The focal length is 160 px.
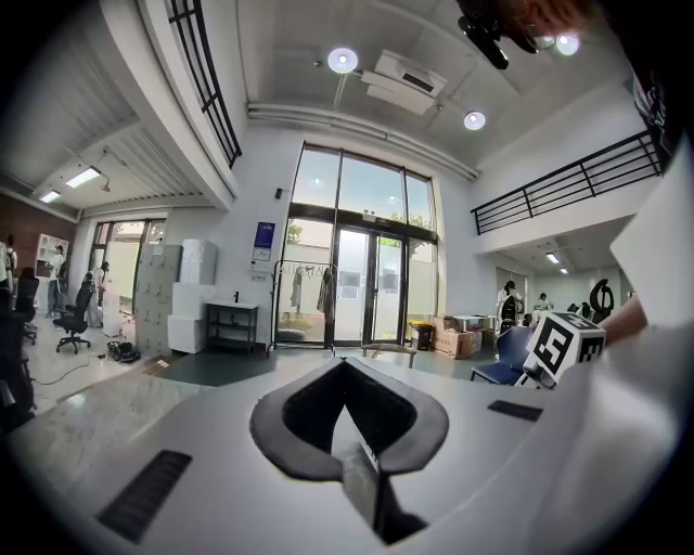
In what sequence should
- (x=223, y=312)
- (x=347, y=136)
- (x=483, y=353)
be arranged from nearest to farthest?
(x=223, y=312)
(x=483, y=353)
(x=347, y=136)

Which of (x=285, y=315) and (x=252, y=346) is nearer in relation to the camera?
(x=252, y=346)

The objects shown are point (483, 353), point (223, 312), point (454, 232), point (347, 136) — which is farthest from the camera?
point (454, 232)

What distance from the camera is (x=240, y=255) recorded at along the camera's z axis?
7.787 ft

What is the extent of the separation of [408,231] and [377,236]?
0.77 metres

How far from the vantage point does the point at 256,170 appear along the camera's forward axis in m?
2.52

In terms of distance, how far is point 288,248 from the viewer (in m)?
2.85

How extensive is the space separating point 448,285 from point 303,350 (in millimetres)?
3298

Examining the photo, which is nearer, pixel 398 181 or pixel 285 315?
pixel 285 315

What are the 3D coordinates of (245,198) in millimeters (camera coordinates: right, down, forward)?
(-1688, -1398, 2450)

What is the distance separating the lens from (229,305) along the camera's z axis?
6.645ft

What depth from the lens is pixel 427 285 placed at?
3511 mm

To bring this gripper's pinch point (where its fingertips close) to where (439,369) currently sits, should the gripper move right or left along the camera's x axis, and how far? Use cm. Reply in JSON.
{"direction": "right", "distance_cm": 144.2}

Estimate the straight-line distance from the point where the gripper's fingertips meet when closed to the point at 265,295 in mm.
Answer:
2630

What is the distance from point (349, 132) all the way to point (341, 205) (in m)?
1.81

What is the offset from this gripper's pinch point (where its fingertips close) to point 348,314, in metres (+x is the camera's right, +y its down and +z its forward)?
(0.103, 0.620, 2.908)

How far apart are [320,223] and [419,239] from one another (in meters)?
2.23

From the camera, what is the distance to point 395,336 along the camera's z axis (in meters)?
3.24

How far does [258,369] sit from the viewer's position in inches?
69.30

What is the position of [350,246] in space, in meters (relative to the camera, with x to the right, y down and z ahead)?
(0.156, -0.628, 3.131)

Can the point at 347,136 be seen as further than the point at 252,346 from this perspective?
Yes

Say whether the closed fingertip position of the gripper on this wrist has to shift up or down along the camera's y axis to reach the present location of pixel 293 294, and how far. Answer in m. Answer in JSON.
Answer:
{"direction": "down", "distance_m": 0.171}

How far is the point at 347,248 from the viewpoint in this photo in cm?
311.3

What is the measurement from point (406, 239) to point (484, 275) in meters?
2.59

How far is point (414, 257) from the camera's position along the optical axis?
11.385 ft

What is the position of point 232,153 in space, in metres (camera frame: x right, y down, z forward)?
(-2.018, -2.312, 2.230)

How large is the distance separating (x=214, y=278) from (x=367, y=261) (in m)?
2.73
